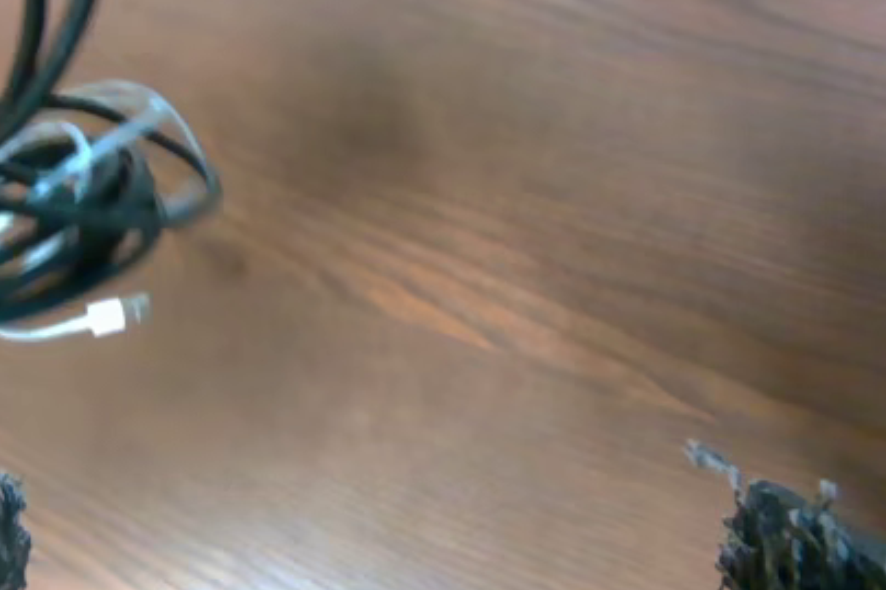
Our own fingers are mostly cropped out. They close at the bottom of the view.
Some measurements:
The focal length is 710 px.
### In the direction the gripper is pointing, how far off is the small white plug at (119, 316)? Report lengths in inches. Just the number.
11.4

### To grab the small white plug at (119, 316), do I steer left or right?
left

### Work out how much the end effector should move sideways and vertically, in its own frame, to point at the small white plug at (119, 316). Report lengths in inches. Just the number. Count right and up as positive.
-5.4, -4.0

